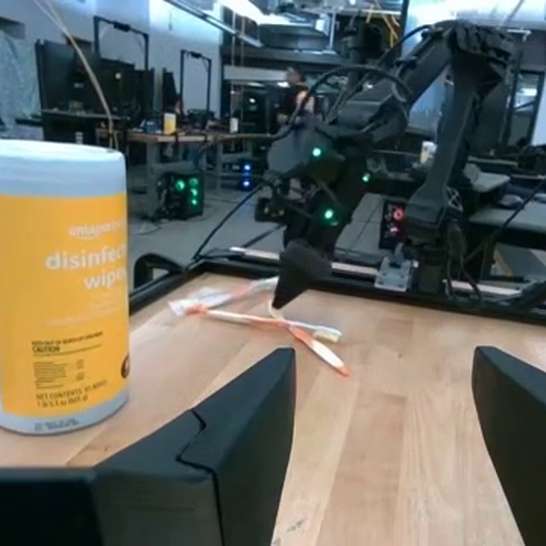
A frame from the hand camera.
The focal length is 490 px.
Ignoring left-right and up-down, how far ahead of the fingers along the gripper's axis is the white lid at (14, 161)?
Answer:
About 22.3 centimeters.
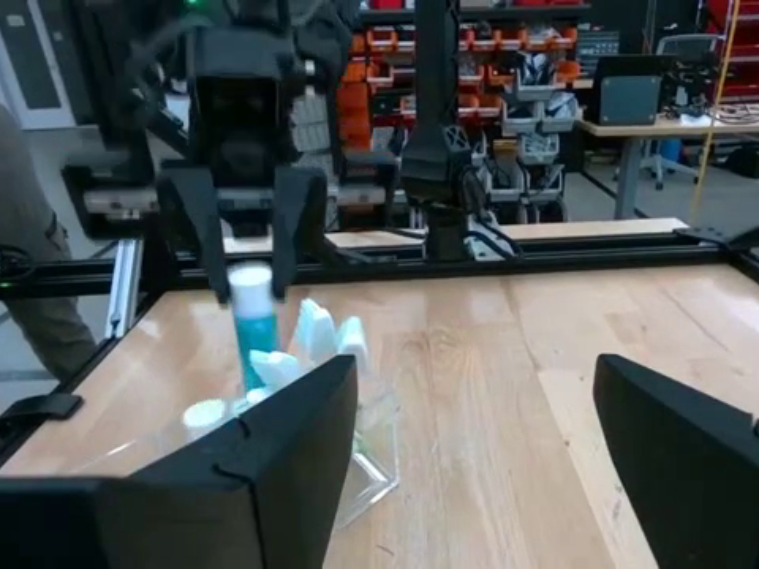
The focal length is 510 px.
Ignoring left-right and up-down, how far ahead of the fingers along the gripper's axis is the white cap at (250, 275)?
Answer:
About 14.0 centimeters.
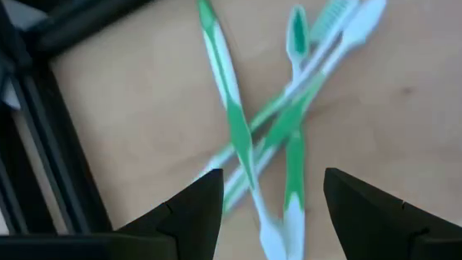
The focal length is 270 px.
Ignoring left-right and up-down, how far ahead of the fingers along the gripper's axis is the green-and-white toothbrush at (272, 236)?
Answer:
About 5.5 centimeters.
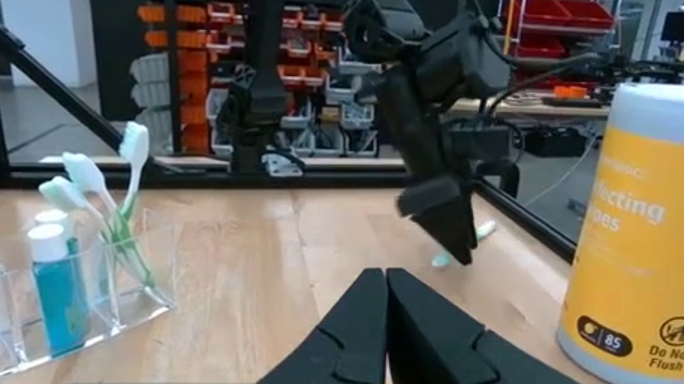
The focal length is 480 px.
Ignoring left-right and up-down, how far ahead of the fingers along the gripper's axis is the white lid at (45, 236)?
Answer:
About 20.5 centimeters.
